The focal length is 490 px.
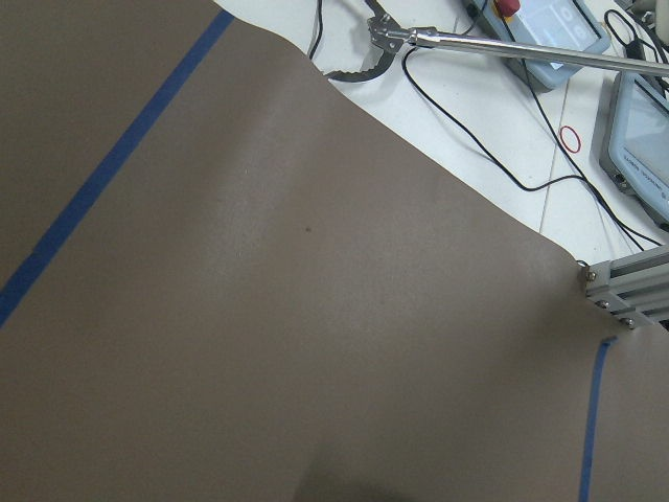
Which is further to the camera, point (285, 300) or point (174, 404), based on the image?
point (285, 300)

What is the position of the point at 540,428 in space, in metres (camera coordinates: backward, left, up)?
(-0.362, -0.154, -0.130)

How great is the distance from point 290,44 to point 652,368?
42.3 centimetres

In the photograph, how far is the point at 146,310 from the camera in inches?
10.37

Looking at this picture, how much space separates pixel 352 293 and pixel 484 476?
152 mm

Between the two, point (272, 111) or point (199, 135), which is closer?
point (199, 135)

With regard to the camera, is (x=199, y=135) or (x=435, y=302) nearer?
(x=199, y=135)

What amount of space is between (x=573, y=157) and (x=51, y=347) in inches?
26.15

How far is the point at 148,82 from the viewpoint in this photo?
302mm

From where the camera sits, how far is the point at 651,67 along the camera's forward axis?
27.77 inches

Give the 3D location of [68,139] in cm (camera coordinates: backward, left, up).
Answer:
(-27.1, 14.9, 6.4)

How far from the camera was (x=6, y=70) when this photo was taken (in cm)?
26.6

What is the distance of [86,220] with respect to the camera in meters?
0.263

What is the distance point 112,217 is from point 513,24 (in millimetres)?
592

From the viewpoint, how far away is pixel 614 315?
432 mm

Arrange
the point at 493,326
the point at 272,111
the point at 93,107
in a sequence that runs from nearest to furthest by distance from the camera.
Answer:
the point at 93,107 → the point at 272,111 → the point at 493,326

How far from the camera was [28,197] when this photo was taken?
0.253m

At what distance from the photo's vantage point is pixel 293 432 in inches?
10.99

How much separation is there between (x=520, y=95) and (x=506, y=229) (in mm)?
335

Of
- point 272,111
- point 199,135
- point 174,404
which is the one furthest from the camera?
point 272,111

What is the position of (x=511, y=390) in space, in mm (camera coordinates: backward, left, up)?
(-361, -131, -102)

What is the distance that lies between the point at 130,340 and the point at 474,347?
0.234m

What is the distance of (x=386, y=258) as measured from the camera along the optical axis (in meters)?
0.345
